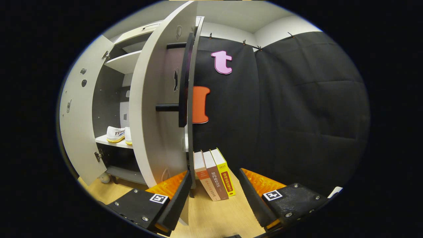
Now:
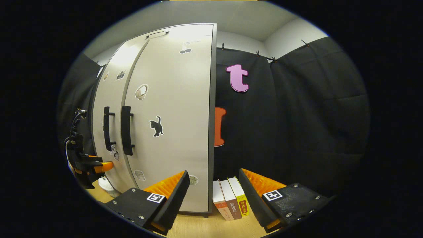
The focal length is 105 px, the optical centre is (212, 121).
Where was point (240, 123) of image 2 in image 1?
[222, 102]
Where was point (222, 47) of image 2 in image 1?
[209, 36]
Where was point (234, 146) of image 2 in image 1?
[218, 123]
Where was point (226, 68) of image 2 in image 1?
[212, 54]
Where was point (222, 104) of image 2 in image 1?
[206, 84]
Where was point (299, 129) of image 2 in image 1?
[281, 109]
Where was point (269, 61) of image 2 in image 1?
[254, 49]
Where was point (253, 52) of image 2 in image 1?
[239, 41]
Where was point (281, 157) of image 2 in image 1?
[264, 137]
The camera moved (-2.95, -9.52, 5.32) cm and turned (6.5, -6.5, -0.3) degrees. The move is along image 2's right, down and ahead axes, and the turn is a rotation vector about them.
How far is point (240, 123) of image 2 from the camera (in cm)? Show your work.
Same point in image 1: (222, 102)
Lens distortion: small
With the camera's turn undone = (222, 102) rotated by (-6.5, 6.5, 0.3) degrees = (234, 114)
Parallax in y = 114 − 123 = -9 px, too small to triangulate
Estimated depth ≈ 74.4 cm
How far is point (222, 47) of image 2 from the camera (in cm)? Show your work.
Same point in image 1: (209, 36)
Lens distortion: too large to triangulate
Estimated depth ≈ 79.7 cm
